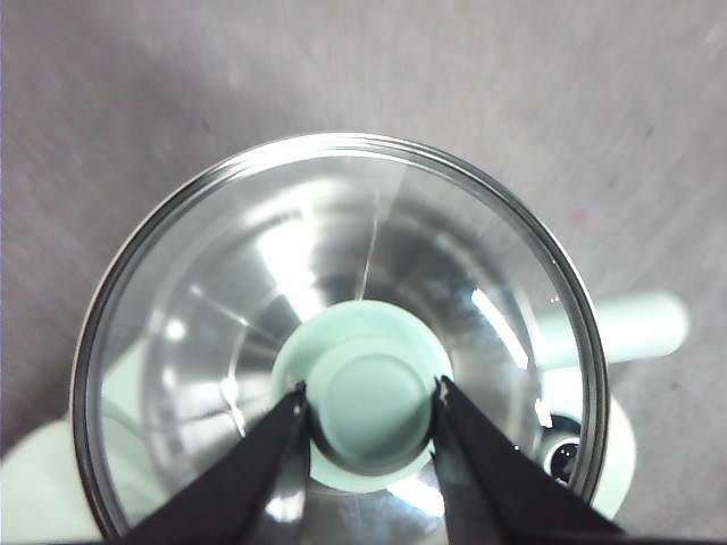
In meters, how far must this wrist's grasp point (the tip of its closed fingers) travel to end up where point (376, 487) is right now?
0.025

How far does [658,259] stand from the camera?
375mm

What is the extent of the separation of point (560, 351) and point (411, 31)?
303mm

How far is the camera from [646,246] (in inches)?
14.81

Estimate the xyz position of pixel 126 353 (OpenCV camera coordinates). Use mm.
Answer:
(-71, 23, 150)

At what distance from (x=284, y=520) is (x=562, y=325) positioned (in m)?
0.106

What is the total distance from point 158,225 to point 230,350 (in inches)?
1.73

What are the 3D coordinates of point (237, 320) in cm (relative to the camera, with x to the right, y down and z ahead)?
(-4.3, 1.5, 16.5)

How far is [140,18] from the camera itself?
366 millimetres

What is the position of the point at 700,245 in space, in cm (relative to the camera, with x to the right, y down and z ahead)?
(24.1, -2.0, 38.0)

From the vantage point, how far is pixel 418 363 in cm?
11.2

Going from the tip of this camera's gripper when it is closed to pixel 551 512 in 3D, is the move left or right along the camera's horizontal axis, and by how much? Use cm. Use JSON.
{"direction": "right", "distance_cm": 2.4}

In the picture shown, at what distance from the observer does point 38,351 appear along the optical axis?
1.058ft

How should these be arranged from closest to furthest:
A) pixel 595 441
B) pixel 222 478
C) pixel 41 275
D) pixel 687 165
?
1. pixel 222 478
2. pixel 595 441
3. pixel 41 275
4. pixel 687 165

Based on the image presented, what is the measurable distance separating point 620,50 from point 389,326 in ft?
1.266

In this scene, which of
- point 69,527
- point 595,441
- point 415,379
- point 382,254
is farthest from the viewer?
point 69,527

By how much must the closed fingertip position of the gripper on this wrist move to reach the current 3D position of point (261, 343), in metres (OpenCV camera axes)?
(-0.036, -0.007, 0.043)

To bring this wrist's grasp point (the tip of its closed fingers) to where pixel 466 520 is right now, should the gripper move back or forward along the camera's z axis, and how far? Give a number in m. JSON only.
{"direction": "back", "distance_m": 0.029}

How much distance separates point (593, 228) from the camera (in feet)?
1.229

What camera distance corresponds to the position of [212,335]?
0.162 metres

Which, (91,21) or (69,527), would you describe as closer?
(69,527)

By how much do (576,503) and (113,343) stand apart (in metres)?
0.126

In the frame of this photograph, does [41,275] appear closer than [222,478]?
No

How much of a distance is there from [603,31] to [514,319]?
1.106ft

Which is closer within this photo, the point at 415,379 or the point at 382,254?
the point at 415,379

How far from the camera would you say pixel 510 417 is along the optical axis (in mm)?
170

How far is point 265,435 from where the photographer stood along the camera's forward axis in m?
0.094
